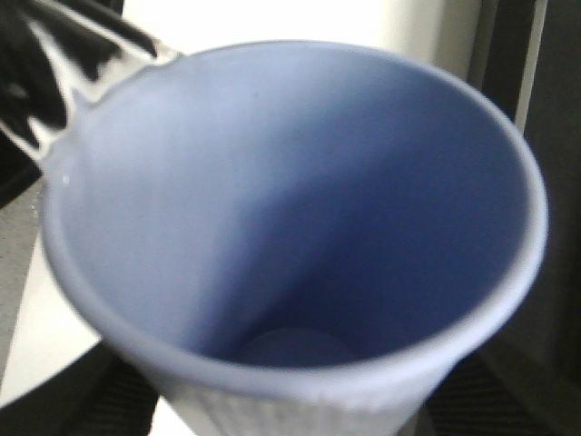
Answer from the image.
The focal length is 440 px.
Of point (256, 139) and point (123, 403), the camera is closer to point (123, 403).
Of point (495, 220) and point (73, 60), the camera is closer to point (495, 220).
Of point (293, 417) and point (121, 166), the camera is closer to point (293, 417).
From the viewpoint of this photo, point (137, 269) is 97 mm away.
